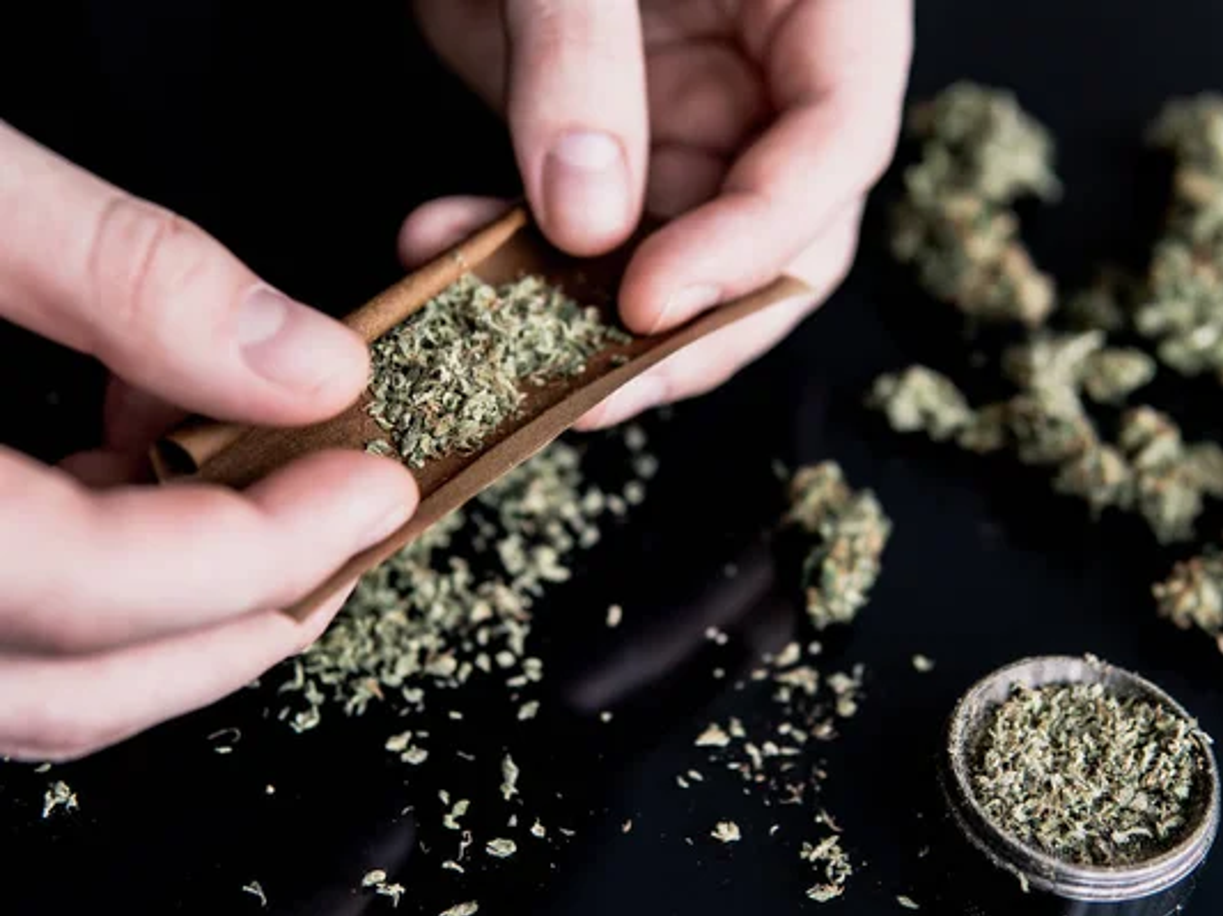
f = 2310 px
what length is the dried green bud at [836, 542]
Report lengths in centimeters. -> 2.5 cm
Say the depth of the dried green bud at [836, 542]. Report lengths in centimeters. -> 35.5 cm
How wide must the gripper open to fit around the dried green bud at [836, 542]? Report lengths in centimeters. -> 1.6 cm
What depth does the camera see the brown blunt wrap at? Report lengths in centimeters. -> 31.5 cm
